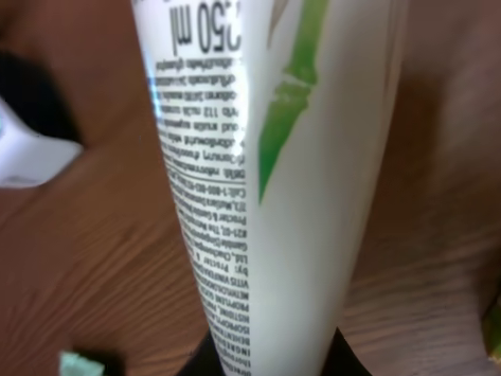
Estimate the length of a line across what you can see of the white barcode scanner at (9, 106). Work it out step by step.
True size ~ 12.5 cm
Endpoints: (9, 54), (9, 186)
Apparent size = 186 - 54 = 132 px
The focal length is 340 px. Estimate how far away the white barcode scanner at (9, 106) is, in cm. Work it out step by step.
Depth = focal length * true size / apparent size = 340 * 12.5 / 132 = 32.2 cm
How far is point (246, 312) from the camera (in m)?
0.060
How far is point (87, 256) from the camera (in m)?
0.361
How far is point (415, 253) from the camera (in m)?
0.227
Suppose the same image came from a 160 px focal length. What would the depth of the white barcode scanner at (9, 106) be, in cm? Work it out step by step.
Depth = focal length * true size / apparent size = 160 * 12.5 / 132 = 15.2 cm
